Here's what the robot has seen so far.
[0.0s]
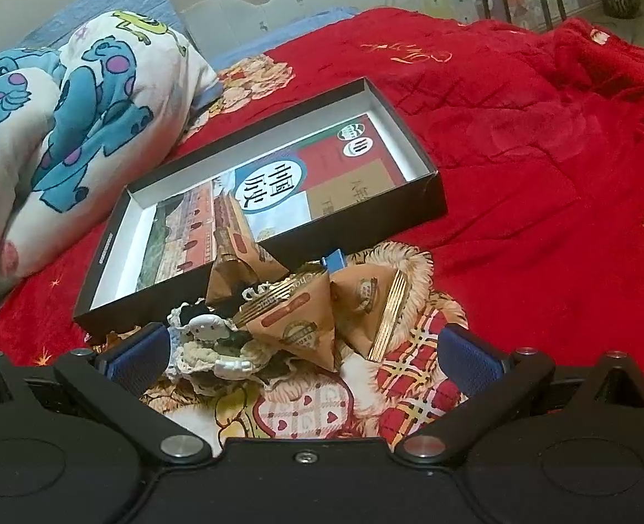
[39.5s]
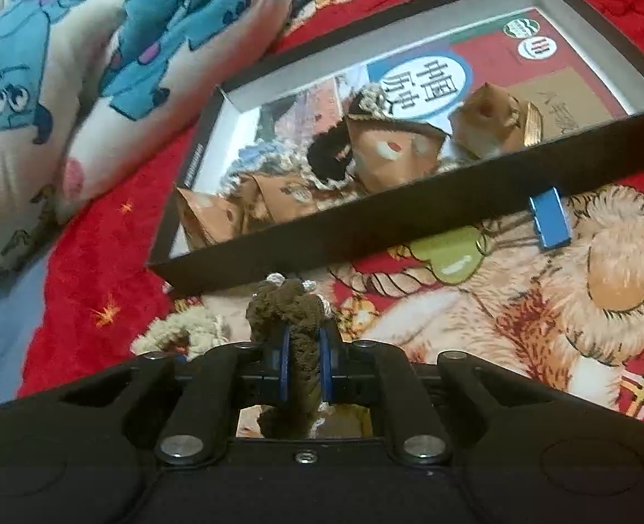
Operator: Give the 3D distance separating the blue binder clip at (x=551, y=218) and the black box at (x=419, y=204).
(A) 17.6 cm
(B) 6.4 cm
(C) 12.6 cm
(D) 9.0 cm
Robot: B
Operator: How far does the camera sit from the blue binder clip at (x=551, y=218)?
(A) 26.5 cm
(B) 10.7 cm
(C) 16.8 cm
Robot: C
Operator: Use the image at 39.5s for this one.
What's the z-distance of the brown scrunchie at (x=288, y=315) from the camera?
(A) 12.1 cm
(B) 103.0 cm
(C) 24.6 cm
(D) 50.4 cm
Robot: A
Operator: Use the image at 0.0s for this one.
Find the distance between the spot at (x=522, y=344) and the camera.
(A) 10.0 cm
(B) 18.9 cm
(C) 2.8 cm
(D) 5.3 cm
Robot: B
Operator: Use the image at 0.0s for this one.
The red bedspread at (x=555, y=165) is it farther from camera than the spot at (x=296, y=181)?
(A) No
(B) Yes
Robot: A
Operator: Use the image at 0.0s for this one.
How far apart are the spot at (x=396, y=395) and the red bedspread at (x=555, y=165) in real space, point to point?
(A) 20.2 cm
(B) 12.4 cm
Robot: A
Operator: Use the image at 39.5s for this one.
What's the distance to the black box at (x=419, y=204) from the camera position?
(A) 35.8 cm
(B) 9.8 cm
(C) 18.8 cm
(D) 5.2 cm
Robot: C
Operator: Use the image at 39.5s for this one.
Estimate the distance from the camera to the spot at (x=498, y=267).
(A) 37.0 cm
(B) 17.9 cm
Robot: B
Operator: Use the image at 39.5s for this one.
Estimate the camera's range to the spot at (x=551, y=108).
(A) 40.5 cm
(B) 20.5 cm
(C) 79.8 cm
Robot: B
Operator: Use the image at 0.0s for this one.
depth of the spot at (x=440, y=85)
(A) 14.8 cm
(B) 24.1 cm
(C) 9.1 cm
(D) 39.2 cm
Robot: D
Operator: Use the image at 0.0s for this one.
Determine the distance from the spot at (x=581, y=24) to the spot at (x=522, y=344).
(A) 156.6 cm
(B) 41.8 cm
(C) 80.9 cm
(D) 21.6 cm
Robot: B
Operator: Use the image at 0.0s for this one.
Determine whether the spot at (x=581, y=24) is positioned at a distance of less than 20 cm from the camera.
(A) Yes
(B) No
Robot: B
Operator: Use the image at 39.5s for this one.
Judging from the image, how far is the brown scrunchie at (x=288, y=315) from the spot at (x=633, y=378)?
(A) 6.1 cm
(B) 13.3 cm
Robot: B
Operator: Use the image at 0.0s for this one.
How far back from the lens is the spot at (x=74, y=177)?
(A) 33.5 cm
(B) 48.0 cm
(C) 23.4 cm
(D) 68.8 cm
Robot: B
